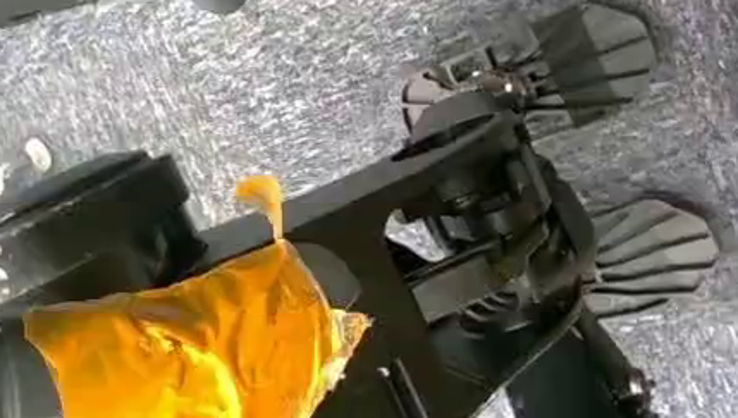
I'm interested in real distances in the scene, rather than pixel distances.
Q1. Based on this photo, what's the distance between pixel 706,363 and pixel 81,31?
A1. Roughly 0.743 metres.

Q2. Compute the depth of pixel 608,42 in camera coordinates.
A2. Roughly 0.571 metres.

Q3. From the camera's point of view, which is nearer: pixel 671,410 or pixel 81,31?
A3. Pixel 671,410.

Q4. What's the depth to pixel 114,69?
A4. Roughly 0.856 metres.

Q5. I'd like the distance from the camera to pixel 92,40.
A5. Roughly 0.858 metres.

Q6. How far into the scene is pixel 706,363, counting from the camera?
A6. Roughly 0.645 metres.

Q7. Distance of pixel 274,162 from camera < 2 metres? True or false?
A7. True.

